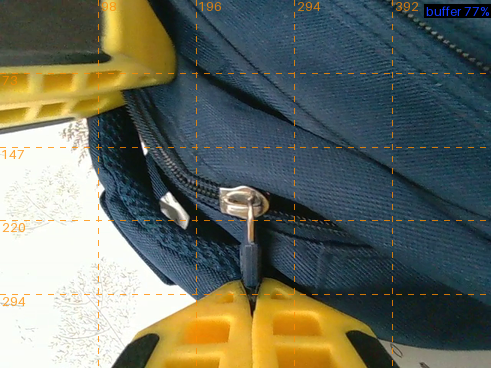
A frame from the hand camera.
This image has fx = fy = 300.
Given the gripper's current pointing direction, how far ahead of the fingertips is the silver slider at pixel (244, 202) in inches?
Approximately 0.4 inches.
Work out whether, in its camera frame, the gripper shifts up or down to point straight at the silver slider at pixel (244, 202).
Up.
